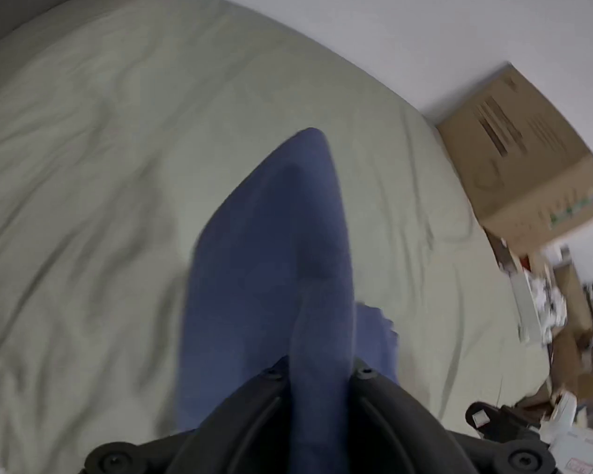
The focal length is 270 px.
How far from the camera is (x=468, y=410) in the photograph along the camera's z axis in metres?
0.250

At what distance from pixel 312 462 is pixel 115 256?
0.791 feet

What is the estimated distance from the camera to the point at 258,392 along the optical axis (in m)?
0.078

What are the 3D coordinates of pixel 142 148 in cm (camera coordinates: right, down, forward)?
(-19.1, -10.9, 28.5)

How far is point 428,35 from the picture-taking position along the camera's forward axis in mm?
744

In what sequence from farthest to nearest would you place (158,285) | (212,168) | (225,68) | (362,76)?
(362,76), (225,68), (212,168), (158,285)

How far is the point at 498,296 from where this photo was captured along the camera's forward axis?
2.021 feet

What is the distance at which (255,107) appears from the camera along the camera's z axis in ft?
1.401

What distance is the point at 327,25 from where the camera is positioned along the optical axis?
0.760 m

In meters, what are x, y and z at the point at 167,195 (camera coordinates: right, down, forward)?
(-0.145, -0.048, 0.278)

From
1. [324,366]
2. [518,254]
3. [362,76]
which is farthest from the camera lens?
[518,254]

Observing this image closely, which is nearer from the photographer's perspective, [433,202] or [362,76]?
[433,202]

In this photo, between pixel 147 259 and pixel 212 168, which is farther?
pixel 212 168

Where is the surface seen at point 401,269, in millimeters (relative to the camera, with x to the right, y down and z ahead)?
(175, 53, 419)

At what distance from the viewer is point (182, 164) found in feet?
1.001

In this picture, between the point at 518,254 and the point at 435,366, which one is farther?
the point at 518,254

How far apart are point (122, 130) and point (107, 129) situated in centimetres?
2.1

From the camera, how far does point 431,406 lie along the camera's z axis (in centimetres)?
31.3

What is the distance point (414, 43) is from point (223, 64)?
2.576ft

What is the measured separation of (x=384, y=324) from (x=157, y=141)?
388 mm

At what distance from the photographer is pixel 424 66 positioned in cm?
86.3

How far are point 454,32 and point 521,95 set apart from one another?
0.363 m

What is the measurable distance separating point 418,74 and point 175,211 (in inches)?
43.06
